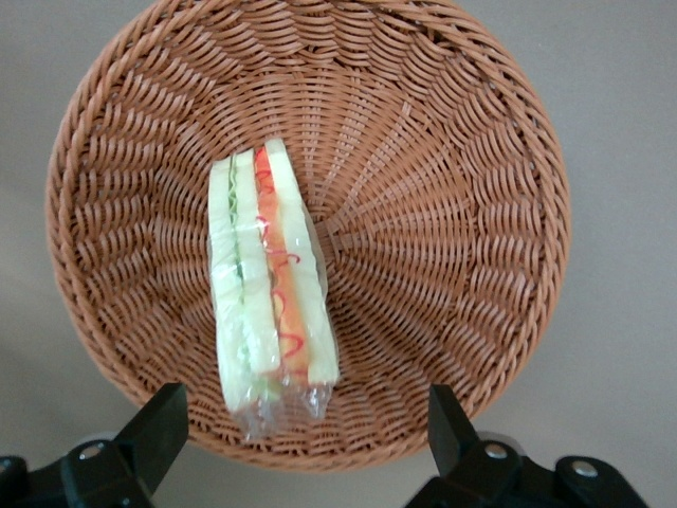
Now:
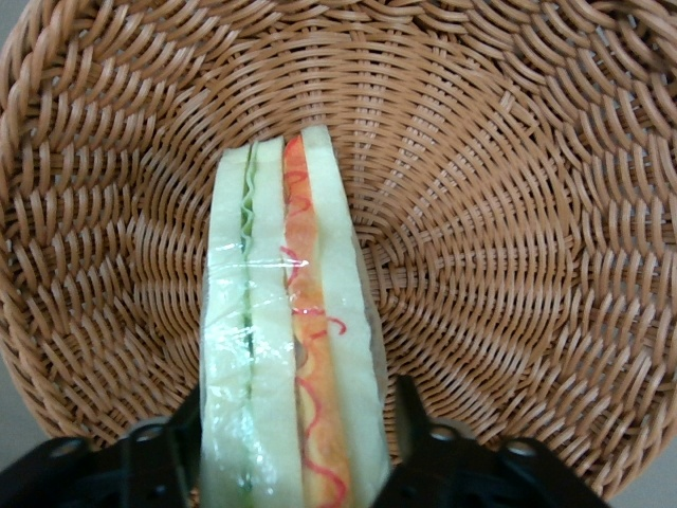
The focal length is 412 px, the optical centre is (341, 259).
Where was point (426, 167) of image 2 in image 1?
[356, 160]
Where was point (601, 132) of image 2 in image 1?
[468, 123]
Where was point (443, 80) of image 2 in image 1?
[360, 99]
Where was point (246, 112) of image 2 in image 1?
[226, 135]
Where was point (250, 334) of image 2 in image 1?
[240, 268]
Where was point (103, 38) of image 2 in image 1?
[127, 96]
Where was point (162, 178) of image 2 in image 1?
[171, 187]
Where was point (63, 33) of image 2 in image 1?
[104, 97]
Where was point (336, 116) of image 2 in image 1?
[289, 131]
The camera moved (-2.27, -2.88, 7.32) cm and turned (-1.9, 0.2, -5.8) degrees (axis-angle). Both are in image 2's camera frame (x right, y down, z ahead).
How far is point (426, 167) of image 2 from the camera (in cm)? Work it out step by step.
Same point in image 1: (356, 160)
Lens distortion: small
Corrected for the turn = (356, 160) rotated by (1.9, -0.2, 5.8) degrees = (365, 147)
Disparity in x = 365 - 426 = -61 px
Pixels from centre = 365 - 341 = 24 px
Depth = (focal length * move right - pixels from centre * move ahead) / disparity = (412 * (-2.27) - 24 * 7.32) / (-61) = (-935.24 - 175.68) / (-61) = -1110.92 / (-61) = 18.2 cm
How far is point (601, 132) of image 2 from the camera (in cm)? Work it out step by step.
Same point in image 1: (468, 123)
Lens distortion: small
Corrected for the turn = (468, 123) rotated by (1.9, -0.2, 5.8) degrees = (482, 122)
Disparity in x = 482 - 601 = -119 px
Pixels from centre = 482 - 341 = 141 px
Depth = (focal length * move right - pixels from centre * move ahead) / disparity = (412 * (-2.27) - 141 * 7.32) / (-119) = (-935.24 - 1032.12) / (-119) = -1967.36 / (-119) = 16.5 cm
